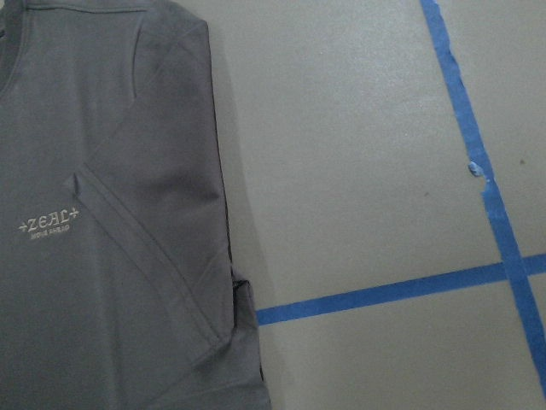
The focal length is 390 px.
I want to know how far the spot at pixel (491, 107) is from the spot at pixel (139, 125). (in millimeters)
236 millimeters

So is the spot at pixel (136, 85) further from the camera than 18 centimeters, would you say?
Yes

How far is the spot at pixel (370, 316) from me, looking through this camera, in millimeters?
232 millimeters

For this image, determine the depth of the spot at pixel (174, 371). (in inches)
10.0 inches

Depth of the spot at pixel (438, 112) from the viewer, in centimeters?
24.2 centimeters

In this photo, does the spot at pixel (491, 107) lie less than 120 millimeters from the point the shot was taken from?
No

